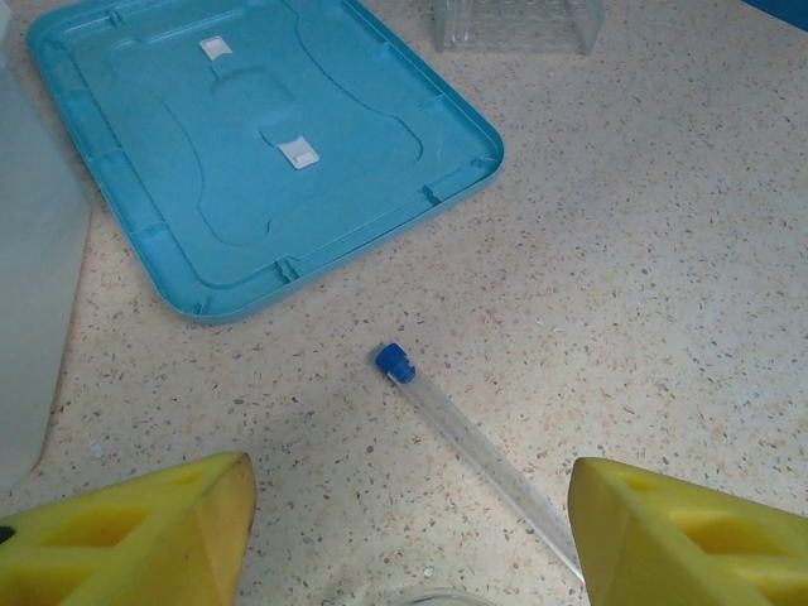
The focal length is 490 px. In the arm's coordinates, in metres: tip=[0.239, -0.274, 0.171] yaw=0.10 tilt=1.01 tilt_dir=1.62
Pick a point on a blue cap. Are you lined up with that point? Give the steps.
Blue cap: pixel (395, 362)
Where the gripper would land, going straight down: (389, 548)
Error right in the picture ≈ 0.001 m
Error up in the picture ≈ 0.088 m
Picture right, in the arm's axes = (cos(yaw), sin(yaw)) = (cos(0.10), sin(0.10)) = (0.995, 0.100)
Picture up, in the arm's axes = (-sin(yaw), cos(yaw)) = (-0.100, 0.995)
Move = error right × picture right + error up × picture up = 0.001 × (0.995, 0.100) + 0.088 × (-0.100, 0.995) = (-0.008, 0.088) m
Target = tip + move = (0.239, -0.274) + (-0.008, 0.088) = (0.231, -0.186) m
Length of the move = √((-0.008)² + 0.088²) = 0.088 m
Lined up (within 0.02 m)? 0.088 ≥ 0.02, so no
